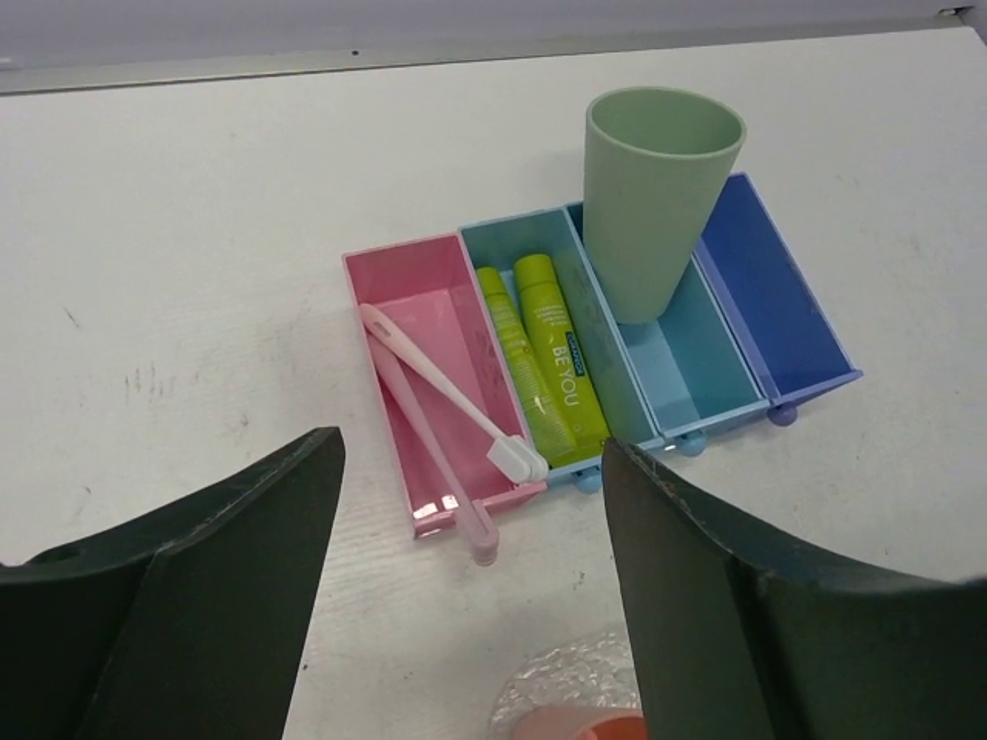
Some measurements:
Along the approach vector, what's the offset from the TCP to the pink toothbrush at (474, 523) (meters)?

0.051 meters

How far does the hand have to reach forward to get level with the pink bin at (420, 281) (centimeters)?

22.9 centimeters

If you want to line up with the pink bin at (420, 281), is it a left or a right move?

left

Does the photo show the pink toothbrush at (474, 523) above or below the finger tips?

below

